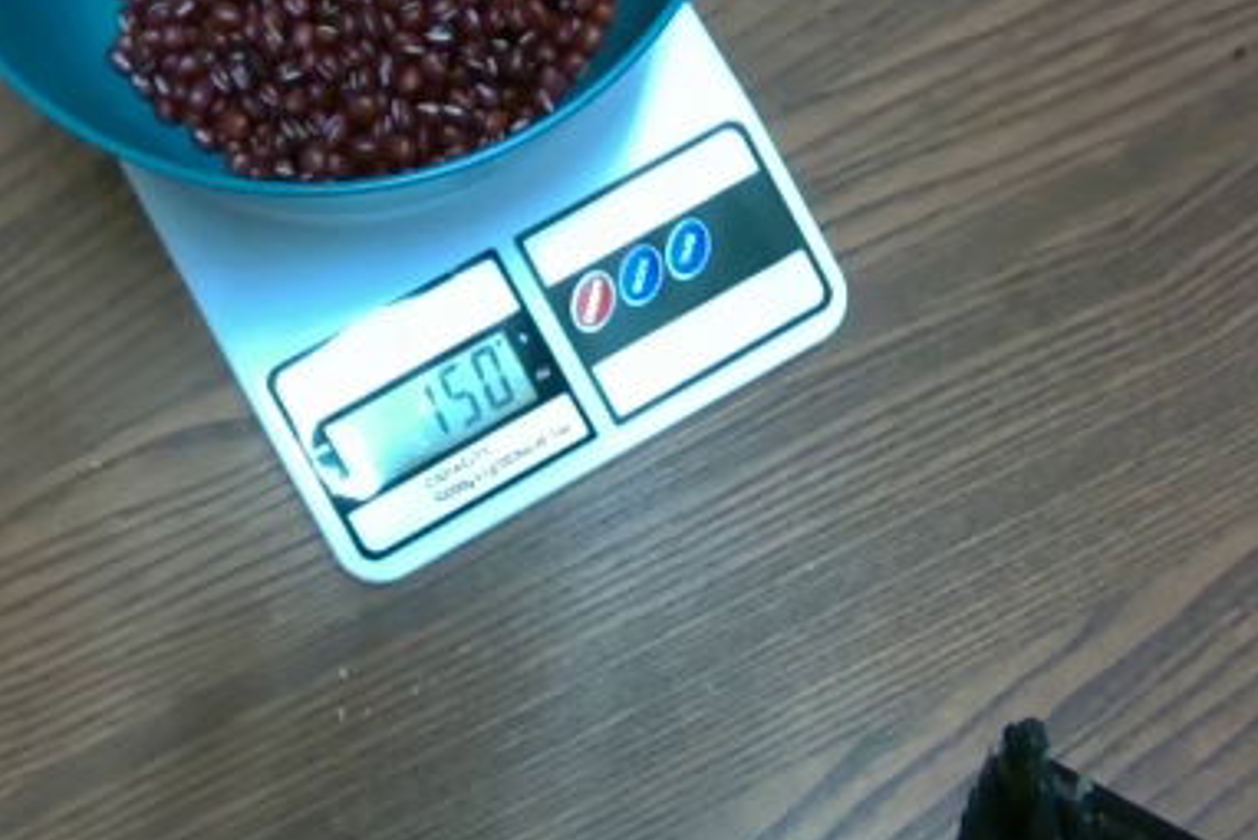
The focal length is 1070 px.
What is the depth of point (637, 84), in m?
0.28
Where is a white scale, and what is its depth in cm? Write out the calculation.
Pixel: (475, 331)
Opposite edges: (241, 386), (751, 111)
Apparent size = sqrt((751 - 241)^2 + (386 - 111)^2) = 579 px
True size ≈ 15.1 cm
Distance from the camera = focal length * true size / apparent size = 1070 * 15.1 / 579 = 27.9 cm
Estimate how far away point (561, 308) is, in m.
0.28
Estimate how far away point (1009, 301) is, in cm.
29.8
